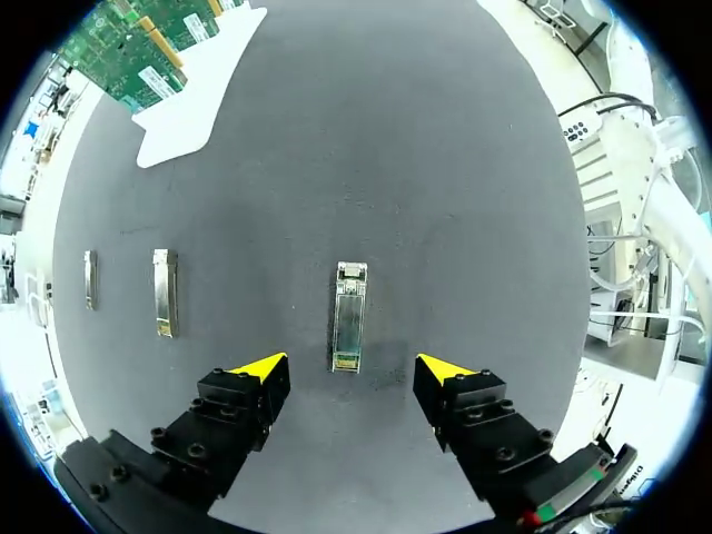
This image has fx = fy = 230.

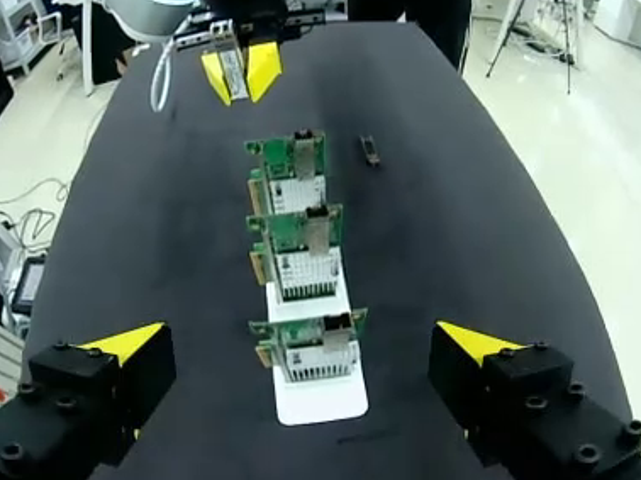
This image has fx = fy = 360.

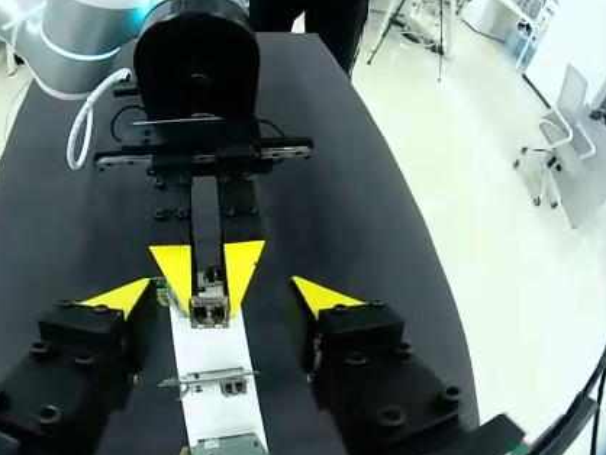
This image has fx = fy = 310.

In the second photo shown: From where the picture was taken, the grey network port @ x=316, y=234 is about 0.250 m away.
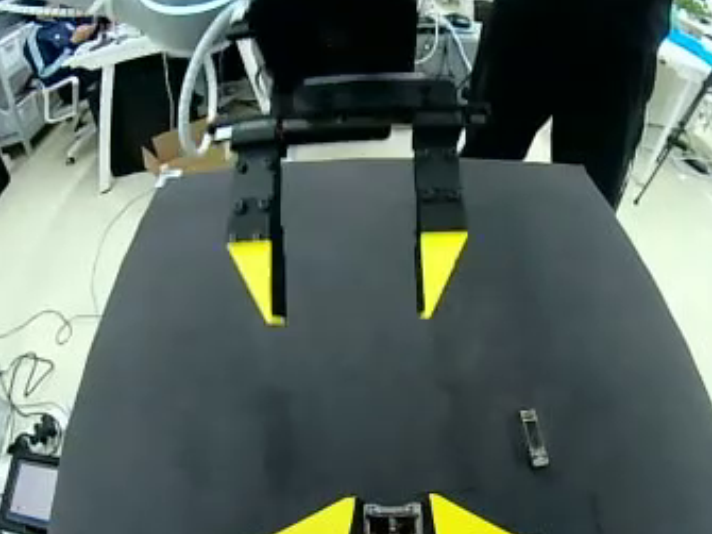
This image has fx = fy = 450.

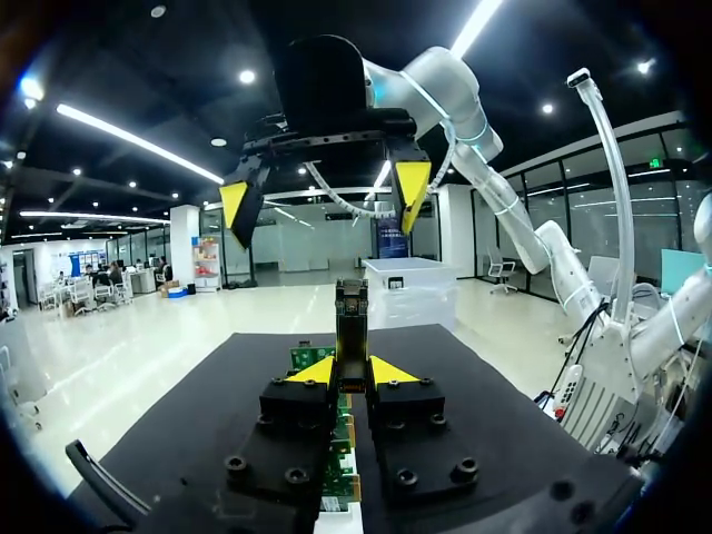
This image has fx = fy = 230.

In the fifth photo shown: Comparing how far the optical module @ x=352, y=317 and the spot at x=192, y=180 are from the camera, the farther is the spot at x=192, y=180.
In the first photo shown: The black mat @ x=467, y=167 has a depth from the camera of 0.124 m.
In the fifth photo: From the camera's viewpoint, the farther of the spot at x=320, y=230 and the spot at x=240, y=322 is the spot at x=320, y=230.
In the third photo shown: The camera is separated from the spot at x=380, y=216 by 0.434 m.
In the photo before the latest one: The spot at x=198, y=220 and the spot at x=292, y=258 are 0.167 m apart.
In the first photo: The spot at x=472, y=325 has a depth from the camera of 0.120 m.
